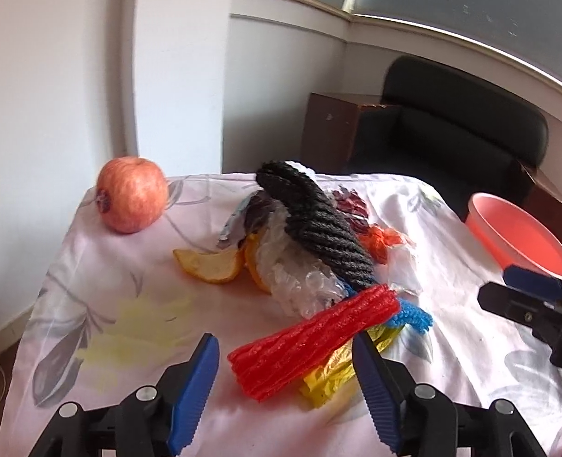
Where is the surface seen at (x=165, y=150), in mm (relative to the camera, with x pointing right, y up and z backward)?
(-306, 215, -699)

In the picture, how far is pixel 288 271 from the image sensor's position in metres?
0.155

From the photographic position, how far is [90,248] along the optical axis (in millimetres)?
241

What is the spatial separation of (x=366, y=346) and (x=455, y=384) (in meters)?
0.139

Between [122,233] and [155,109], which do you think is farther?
[155,109]

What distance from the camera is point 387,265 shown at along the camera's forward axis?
0.726ft

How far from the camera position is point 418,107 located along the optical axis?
1.084 meters

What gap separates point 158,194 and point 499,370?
0.368m

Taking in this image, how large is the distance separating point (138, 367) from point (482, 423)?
19.2 centimetres

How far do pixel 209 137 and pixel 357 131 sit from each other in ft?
1.462

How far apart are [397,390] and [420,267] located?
236mm

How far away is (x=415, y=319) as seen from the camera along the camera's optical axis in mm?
179

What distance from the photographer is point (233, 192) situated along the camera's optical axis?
0.350 m

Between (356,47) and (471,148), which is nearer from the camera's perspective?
(471,148)

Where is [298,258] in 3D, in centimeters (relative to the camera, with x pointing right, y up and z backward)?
(0.9, -1.7, -15.7)

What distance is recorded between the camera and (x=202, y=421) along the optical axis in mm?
134

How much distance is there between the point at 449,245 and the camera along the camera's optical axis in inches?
12.40

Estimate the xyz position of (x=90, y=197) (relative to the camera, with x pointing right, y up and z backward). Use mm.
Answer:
(-244, 49, -307)

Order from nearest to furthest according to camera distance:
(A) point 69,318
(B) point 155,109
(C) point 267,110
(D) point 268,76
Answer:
(A) point 69,318 < (B) point 155,109 < (D) point 268,76 < (C) point 267,110

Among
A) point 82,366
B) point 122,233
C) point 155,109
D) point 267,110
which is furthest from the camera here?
point 267,110

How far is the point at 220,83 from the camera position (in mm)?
718

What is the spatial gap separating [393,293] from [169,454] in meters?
0.129
